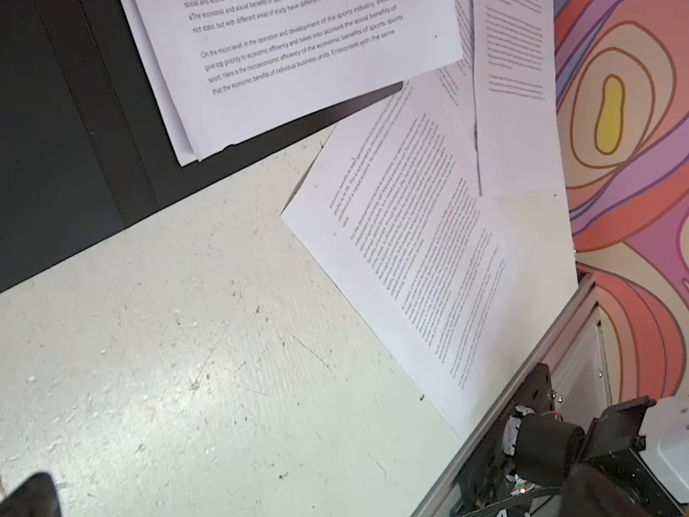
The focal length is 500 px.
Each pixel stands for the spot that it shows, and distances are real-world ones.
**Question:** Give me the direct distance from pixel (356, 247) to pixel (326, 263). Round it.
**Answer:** 3 centimeters

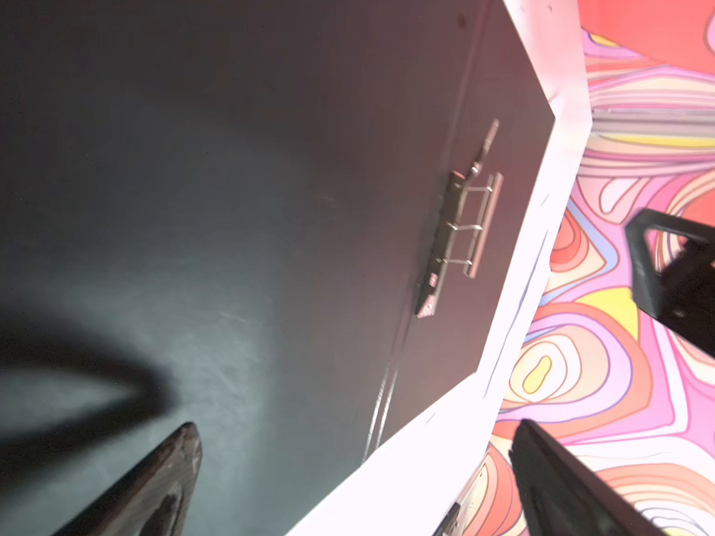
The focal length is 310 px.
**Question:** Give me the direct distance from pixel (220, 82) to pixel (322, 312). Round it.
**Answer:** 9 centimeters

